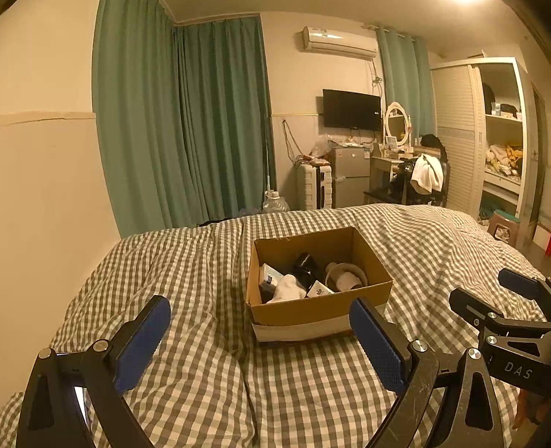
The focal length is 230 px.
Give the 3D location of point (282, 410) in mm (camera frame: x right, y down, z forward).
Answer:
(14, 246, 226)

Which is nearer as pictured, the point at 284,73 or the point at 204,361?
the point at 204,361

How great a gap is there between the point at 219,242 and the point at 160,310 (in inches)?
20.32

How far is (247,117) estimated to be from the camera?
219.3 centimetres

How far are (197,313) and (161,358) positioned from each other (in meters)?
0.11

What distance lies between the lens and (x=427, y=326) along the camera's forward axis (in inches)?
11.71

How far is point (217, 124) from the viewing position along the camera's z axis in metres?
2.18

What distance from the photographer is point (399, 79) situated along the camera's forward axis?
213.8 centimetres

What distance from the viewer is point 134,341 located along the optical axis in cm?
6.8

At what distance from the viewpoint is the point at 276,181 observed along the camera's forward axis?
2472 mm

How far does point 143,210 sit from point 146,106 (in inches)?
30.42

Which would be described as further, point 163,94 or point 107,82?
point 163,94

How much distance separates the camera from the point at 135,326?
0.07 metres

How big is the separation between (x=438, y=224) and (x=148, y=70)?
1.82 m

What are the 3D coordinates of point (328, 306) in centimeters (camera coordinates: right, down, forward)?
(7.6, 11.5, 30.0)

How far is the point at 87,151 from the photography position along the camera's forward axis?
23.21 inches

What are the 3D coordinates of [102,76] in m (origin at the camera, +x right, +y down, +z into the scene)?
(-0.836, -0.757, 0.692)

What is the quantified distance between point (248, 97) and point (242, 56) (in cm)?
50.8

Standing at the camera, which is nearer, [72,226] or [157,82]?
[72,226]

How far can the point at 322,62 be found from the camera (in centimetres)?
205.4

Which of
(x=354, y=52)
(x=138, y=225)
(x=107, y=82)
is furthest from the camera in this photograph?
(x=354, y=52)

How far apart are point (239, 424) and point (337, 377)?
153 millimetres

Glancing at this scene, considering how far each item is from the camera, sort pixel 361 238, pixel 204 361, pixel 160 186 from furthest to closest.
pixel 160 186 → pixel 361 238 → pixel 204 361
